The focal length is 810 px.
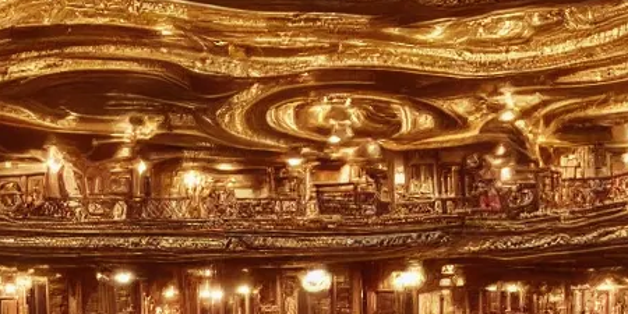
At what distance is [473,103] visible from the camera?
22485 mm

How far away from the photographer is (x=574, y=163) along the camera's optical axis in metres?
27.7

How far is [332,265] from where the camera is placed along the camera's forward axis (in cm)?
2601

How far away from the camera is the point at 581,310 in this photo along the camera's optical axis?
84.7 feet

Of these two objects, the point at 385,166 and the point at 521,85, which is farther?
the point at 385,166

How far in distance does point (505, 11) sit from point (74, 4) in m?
8.66

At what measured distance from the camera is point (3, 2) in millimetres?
15512

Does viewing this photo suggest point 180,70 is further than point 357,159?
No

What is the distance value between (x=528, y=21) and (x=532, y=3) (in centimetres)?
108

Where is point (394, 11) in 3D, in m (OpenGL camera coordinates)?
(1.53, 2.88, -17.23)

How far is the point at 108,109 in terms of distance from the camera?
2159 centimetres

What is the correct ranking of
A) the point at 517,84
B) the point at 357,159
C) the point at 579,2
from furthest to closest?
the point at 357,159
the point at 517,84
the point at 579,2

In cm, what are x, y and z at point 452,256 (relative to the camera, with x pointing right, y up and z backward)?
(374, -276, -2326)

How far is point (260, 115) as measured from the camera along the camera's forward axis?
22.3 meters

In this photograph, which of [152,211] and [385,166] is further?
[385,166]

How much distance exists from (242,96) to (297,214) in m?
4.30

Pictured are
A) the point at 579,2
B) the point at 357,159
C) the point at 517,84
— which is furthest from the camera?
the point at 357,159

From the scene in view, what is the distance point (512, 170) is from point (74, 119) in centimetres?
1407

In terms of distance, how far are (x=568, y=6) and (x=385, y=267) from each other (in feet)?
35.4

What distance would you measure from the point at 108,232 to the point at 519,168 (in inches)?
553

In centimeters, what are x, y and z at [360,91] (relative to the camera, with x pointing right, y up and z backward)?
(108, 159, -2081)

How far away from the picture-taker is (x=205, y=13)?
1653cm

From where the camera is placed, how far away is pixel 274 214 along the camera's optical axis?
23216mm
